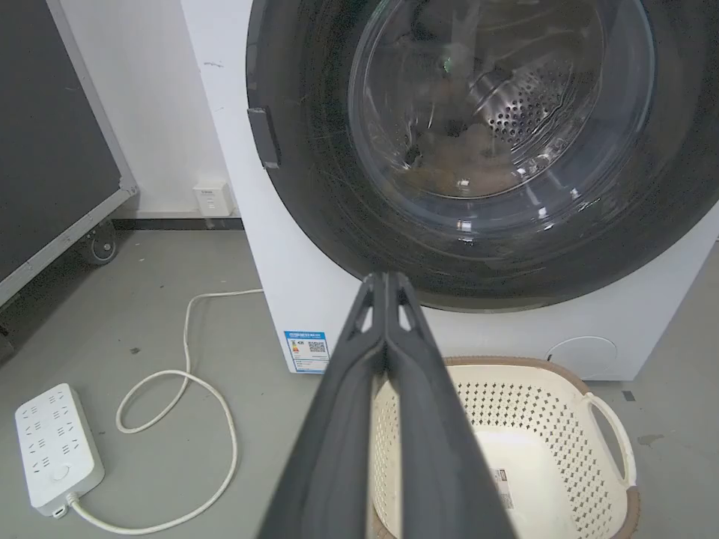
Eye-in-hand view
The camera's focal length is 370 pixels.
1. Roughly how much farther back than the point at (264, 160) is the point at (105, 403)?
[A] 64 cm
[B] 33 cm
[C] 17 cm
B
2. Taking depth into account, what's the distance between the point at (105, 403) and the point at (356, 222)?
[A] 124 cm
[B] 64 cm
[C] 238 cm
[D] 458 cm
B
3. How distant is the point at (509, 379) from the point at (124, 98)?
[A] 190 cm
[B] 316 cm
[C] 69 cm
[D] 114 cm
D
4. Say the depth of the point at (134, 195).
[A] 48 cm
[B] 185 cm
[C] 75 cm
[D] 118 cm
D
